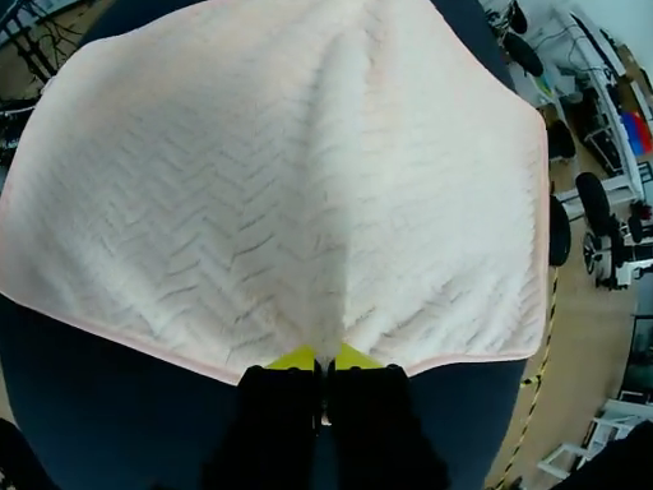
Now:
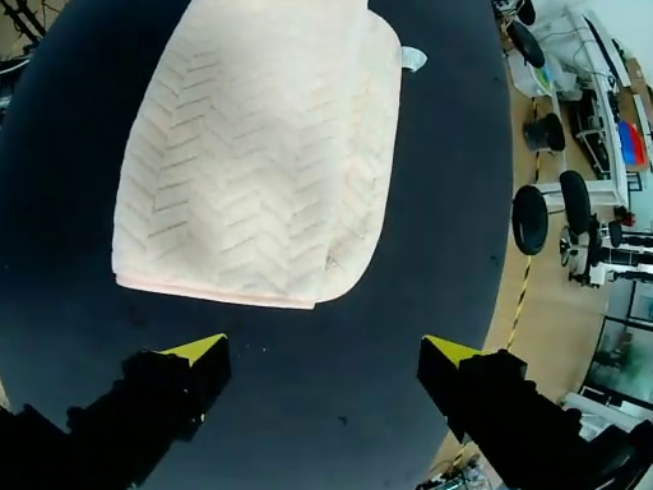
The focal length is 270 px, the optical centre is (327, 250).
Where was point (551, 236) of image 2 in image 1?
[575, 245]
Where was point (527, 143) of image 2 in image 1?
hidden
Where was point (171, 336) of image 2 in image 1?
hidden
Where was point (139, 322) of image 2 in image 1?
hidden
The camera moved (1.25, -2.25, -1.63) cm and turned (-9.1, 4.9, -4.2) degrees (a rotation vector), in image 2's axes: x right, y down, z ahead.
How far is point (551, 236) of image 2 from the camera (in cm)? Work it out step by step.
Match in image 1: (575, 245)
Lens distortion: too large to triangulate
Depth: about 146.0 cm
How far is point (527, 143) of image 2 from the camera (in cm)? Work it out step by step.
Match in image 1: hidden, so can't triangulate
Depth: about 127.6 cm
